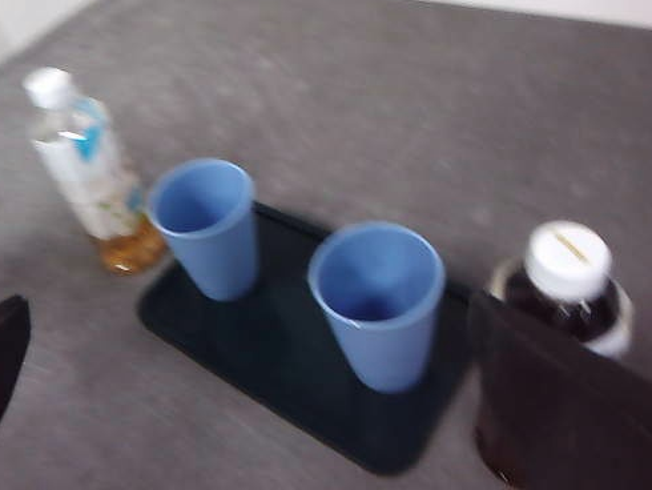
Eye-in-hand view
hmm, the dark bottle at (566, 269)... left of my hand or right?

Right

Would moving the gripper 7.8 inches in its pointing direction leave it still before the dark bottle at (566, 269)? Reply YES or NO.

NO

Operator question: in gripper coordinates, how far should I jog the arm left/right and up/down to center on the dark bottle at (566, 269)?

5.5 inches to the right and 2.6 inches down

